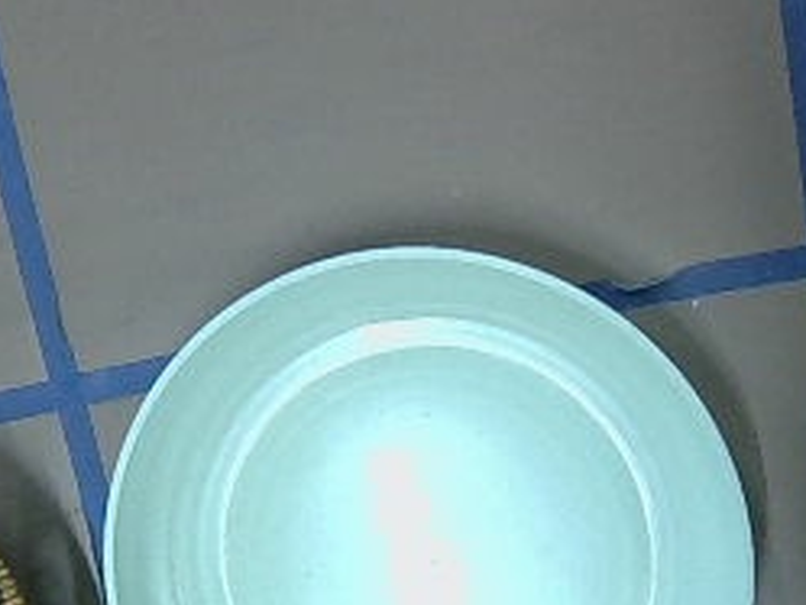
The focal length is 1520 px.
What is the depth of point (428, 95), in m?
0.442
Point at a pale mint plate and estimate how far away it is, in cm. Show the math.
Location: (428, 558)
Endpoints: (105, 566), (752, 566)
Apparent size = 752 - 105 = 647 px
Physical size ≈ 19.6 cm
Depth = focal length · physical size / apparent size = 1520 · 19.6 / 647 = 46.0 cm
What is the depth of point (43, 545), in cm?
48.8
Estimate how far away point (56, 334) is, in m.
0.470
